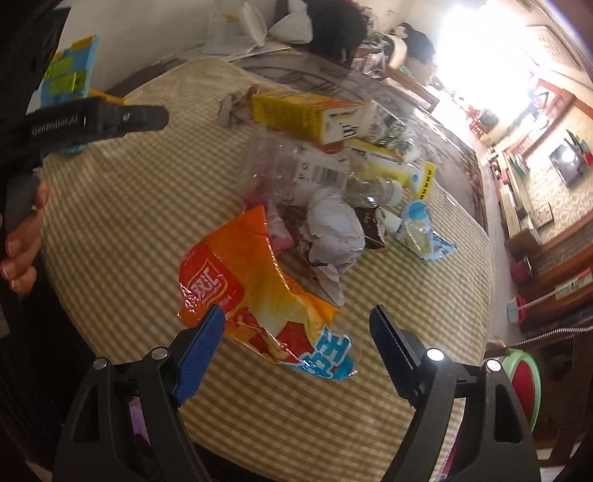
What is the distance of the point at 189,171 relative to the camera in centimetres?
22.5

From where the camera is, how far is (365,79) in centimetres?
50.5

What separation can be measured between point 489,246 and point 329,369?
39.4 centimetres

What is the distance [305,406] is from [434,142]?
56.8cm

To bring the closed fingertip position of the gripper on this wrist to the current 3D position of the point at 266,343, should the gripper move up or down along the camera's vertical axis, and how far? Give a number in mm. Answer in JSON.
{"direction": "down", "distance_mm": 20}

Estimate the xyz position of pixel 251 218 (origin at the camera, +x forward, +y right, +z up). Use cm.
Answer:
(13.7, -2.8, 1.9)

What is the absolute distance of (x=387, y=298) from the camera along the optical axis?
216 millimetres

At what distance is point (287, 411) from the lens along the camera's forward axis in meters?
0.151

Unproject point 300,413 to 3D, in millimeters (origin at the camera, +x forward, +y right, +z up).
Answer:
(151, 3, -133)

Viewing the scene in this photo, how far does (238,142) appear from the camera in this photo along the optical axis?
0.260 metres

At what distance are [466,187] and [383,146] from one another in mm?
317

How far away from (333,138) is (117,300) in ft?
0.822

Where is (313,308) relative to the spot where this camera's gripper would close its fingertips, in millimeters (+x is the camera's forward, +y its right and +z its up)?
(6, 9, 1)

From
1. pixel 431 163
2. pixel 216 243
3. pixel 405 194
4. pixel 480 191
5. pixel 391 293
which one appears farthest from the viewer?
pixel 480 191

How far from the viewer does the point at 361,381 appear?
174mm

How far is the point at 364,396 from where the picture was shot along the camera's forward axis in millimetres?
168

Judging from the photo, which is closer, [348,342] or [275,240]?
[348,342]

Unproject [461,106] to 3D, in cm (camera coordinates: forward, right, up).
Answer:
(312.9, 346.6, 301.2)

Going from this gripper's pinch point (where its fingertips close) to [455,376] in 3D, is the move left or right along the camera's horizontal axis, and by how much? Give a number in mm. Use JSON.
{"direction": "right", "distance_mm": 52}

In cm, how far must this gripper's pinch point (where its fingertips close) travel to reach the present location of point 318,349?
2.7

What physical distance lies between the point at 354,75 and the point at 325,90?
0.760 feet

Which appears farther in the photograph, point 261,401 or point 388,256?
point 388,256

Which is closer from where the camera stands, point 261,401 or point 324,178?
point 261,401

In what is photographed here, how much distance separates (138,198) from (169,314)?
129 millimetres

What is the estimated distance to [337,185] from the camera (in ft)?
0.610

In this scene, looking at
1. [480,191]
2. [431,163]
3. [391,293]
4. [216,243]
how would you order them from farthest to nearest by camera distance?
1. [480,191]
2. [431,163]
3. [391,293]
4. [216,243]

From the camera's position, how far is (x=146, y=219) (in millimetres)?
189
